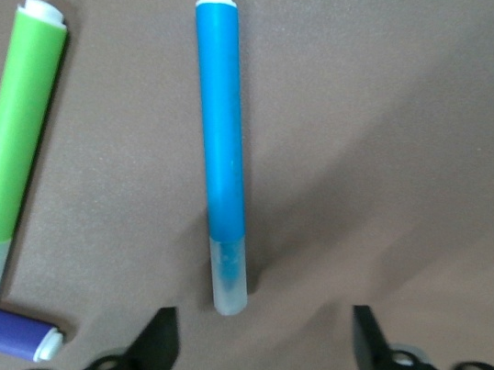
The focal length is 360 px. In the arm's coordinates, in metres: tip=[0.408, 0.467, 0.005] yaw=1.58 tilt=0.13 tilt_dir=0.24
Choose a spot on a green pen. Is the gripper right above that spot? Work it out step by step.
Green pen: at (25, 131)
Where the gripper would land: (265, 307)
Error right in the picture ≈ -0.090 m
Error up in the picture ≈ 0.087 m
Picture right, in the arm's axes = (cos(yaw), sin(yaw)) = (cos(1.58), sin(1.58)) = (-0.009, 1.000)
Picture up, in the arm's axes = (-sin(yaw), cos(yaw)) = (-1.000, -0.009)
Move = error right * picture right + error up * picture up = -0.090 * (-0.009, 1.000) + 0.087 * (-1.000, -0.009) = (-0.086, -0.091) m
Goal = tip + move = (0.408, 0.467) + (-0.086, -0.091) = (0.322, 0.376) m
Length of the move = sqrt((-0.086)^2 + (-0.091)^2) = 0.125 m
Lined up (within 0.02 m)? 0.125 >= 0.02, so no
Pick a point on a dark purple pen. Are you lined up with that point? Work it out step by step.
Dark purple pen: at (25, 334)
Where the gripper would land: (265, 307)
Error right in the picture ≈ -0.106 m
Error up in the picture ≈ -0.001 m
Picture right, in the arm's axes = (cos(yaw), sin(yaw)) = (cos(1.58), sin(1.58)) = (-0.009, 1.000)
Picture up, in the arm's axes = (-sin(yaw), cos(yaw)) = (-1.000, -0.009)
Move = error right * picture right + error up * picture up = -0.106 * (-0.009, 1.000) + (-0.001) * (-1.000, -0.009) = (0.002, -0.106) m
Goal = tip + move = (0.408, 0.467) + (0.002, -0.106) = (0.410, 0.361) m
Length of the move = sqrt(0.002^2 + (-0.106)^2) = 0.106 m
Lined up (within 0.02 m)? 0.106 >= 0.02, so no
